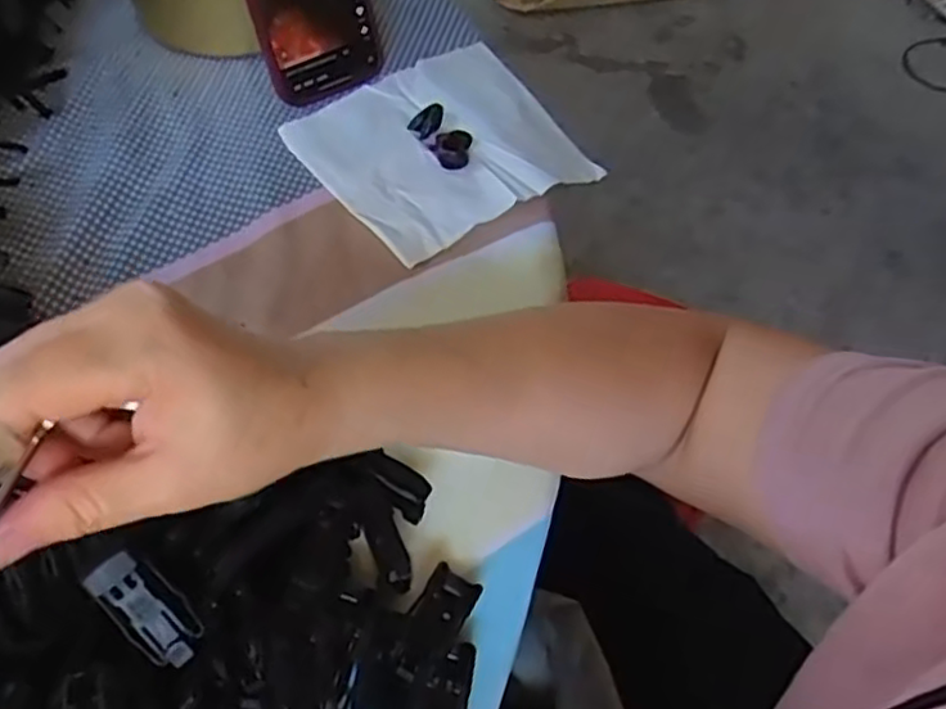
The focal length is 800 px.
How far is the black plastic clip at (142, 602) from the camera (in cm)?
27.3
